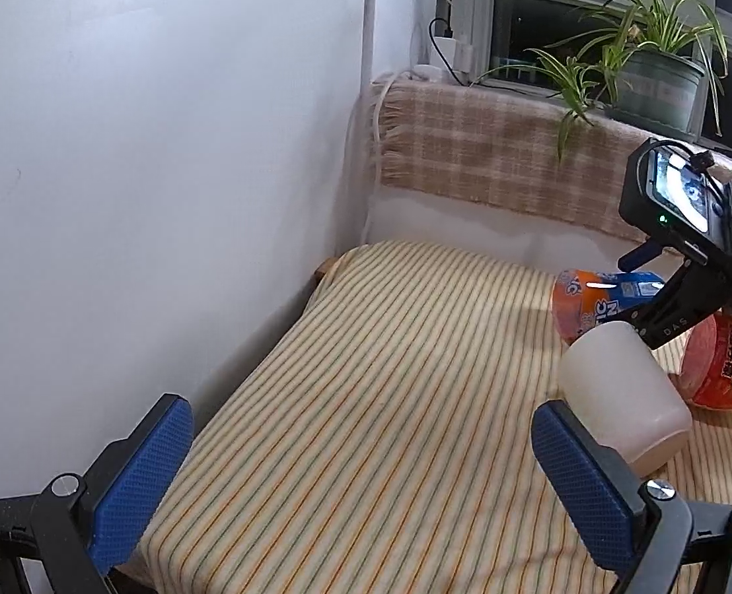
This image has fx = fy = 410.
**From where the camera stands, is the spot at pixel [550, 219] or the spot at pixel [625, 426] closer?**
the spot at pixel [625, 426]

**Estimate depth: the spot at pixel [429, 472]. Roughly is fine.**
9 inches

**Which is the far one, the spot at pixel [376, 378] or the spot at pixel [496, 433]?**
the spot at pixel [376, 378]

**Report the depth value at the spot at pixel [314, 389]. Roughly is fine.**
11 inches

